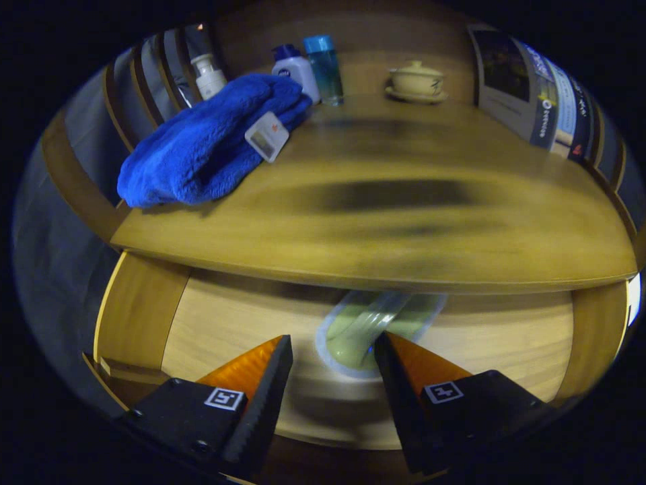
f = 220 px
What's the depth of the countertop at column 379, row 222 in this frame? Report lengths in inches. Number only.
3.8
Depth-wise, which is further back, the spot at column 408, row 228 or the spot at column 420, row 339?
spot at column 420, row 339
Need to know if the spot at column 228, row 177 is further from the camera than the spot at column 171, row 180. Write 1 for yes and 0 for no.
1
